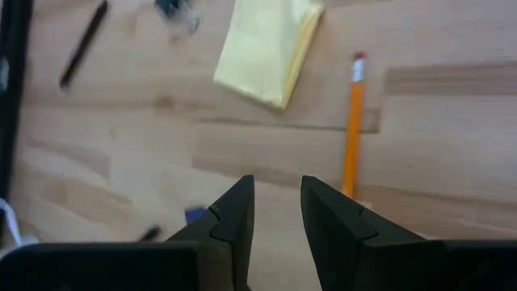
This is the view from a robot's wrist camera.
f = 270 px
[request] Would the orange pencil at (353, 121) lead if the orange pencil at (353, 121) and the black pen at (83, 44) got reeled in toward the camera together?
[reply] Yes.
[request] Seen from the camera, to align the gripper with the black pen at (83, 44), should I move the black pen at (83, 44) right or left?
[reply] Right.
[request] After rotating the image a quarter turn to the left, would the black pen at (83, 44) sit below or above the orange pencil at (353, 121)?
[reply] Below.
[request] Would the orange pencil at (353, 121) mostly fit inside a crop of the image's right half?
[reply] Yes.
[request] Which of the orange pencil at (353, 121) or the black pen at (83, 44) has the larger y coordinate if y increases upward in the image?
[reply] The black pen.
